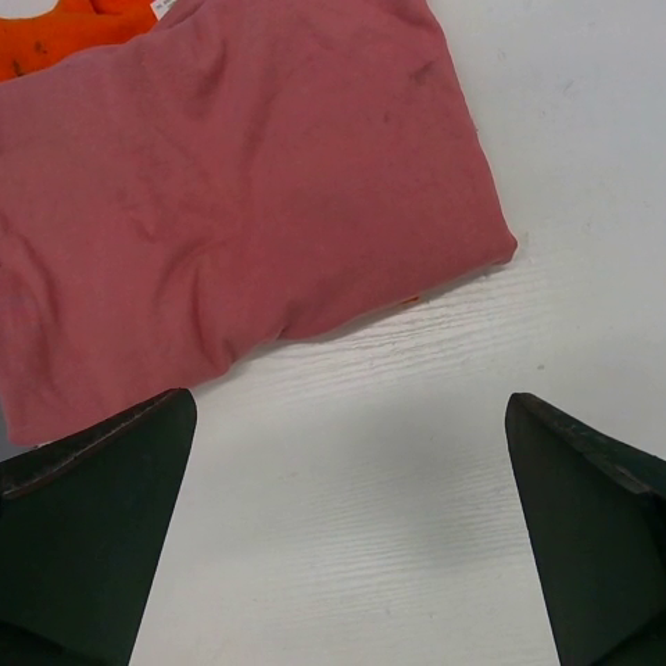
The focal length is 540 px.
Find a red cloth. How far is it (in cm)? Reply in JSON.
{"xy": [203, 190], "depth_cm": 30.2}
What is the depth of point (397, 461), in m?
0.316
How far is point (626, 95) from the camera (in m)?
0.312
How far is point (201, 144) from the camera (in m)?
0.298
